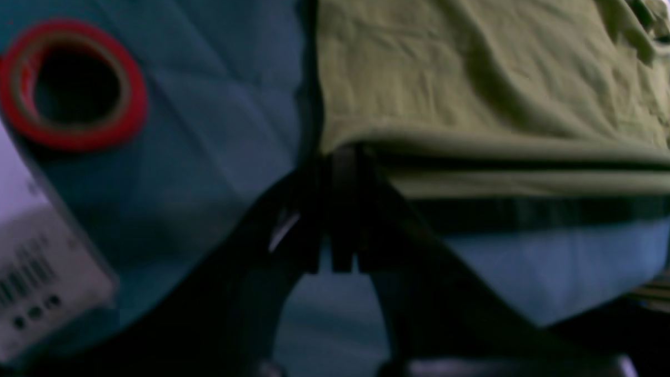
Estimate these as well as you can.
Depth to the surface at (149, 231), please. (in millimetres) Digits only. 133
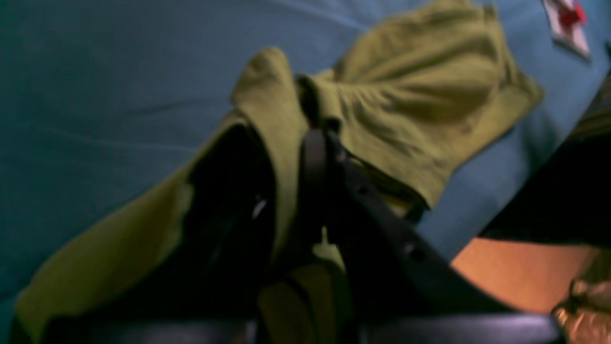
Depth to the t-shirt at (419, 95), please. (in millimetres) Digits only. 193
